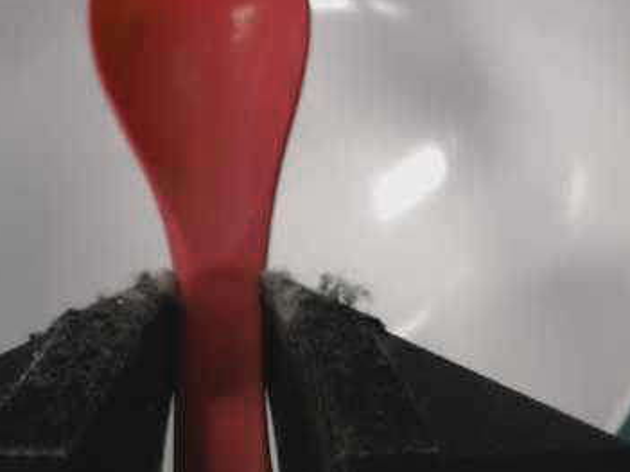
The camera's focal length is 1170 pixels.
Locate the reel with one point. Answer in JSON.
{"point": null}
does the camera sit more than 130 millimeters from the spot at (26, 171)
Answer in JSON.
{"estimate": true}
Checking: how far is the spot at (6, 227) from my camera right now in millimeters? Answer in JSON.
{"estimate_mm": 240}
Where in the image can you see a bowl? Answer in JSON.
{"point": [532, 58]}
